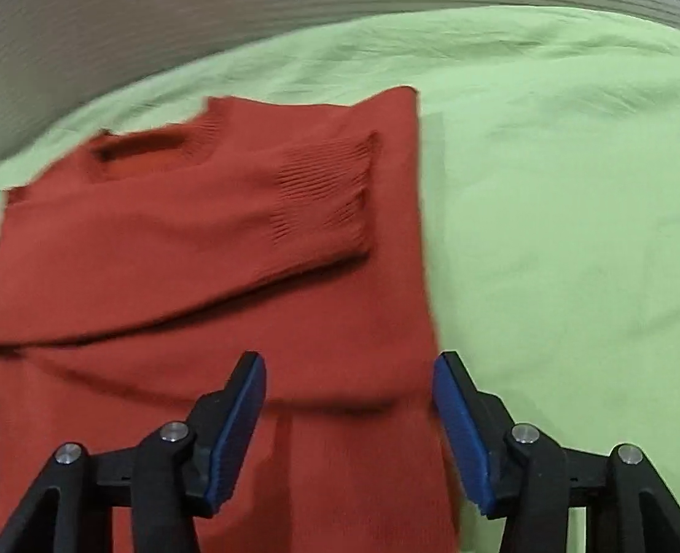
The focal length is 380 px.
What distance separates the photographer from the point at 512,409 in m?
0.118

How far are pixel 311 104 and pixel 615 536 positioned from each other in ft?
0.930

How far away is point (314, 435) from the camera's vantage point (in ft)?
0.422

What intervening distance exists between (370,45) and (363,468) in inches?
12.17

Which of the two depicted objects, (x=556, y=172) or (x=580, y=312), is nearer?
(x=580, y=312)

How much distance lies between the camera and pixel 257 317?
167mm

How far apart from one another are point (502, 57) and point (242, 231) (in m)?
0.234

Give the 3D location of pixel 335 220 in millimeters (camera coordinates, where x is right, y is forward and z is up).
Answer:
(-2, 176, 26)

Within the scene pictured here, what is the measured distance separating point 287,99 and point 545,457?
283 millimetres

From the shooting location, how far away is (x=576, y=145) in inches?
7.06

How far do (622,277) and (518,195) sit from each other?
0.067 meters

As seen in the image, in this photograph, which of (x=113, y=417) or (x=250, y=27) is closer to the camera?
(x=113, y=417)

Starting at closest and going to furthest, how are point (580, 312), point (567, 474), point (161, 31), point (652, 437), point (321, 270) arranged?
point (567, 474)
point (652, 437)
point (580, 312)
point (321, 270)
point (161, 31)

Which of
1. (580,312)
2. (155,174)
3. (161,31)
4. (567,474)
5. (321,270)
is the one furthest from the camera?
(161,31)

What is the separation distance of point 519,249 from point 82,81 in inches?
19.55

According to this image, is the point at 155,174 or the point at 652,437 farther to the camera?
the point at 155,174

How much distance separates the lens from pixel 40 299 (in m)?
0.212

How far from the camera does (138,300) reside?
188 mm

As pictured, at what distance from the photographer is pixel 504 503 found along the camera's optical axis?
0.200 feet

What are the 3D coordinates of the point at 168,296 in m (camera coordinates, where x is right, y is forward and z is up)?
(-0.089, 0.184, -0.011)

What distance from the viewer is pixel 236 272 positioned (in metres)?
0.180

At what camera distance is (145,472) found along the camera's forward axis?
62 mm

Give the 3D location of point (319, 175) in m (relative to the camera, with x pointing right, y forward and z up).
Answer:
(-0.011, 0.194, 0.053)
